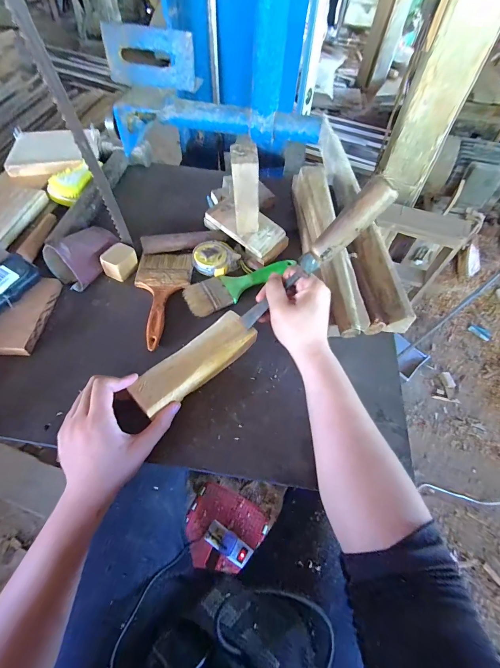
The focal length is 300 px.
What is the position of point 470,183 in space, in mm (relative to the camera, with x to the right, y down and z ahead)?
(824, -561, 1118)

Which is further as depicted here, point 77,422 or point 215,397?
point 215,397

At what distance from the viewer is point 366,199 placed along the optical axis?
1.010 feet

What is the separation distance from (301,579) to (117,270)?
555mm

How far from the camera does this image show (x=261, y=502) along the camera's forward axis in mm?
1001

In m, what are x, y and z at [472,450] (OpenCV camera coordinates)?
(0.867, 0.452, 1.166)

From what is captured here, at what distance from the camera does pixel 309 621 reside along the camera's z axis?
407mm

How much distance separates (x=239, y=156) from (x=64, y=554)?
0.500 metres

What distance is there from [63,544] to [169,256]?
415 mm

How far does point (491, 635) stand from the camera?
86.8cm

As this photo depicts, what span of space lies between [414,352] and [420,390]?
168 millimetres

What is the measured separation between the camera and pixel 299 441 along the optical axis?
0.385 m

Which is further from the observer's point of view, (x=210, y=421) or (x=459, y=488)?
(x=459, y=488)

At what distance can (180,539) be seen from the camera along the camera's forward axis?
18.22 inches

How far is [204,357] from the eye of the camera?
388 millimetres

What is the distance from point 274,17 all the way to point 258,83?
0.373 ft

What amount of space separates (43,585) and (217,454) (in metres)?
0.201

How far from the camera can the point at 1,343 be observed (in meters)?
0.409

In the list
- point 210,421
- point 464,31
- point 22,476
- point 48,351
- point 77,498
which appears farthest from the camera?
point 22,476

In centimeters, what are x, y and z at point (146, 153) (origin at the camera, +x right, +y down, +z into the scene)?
(-23.2, -40.5, 67.4)

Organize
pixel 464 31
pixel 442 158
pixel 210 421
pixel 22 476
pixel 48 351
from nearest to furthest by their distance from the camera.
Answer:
pixel 210 421 → pixel 48 351 → pixel 464 31 → pixel 22 476 → pixel 442 158

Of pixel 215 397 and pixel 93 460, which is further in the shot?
pixel 215 397

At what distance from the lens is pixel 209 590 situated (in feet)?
1.374
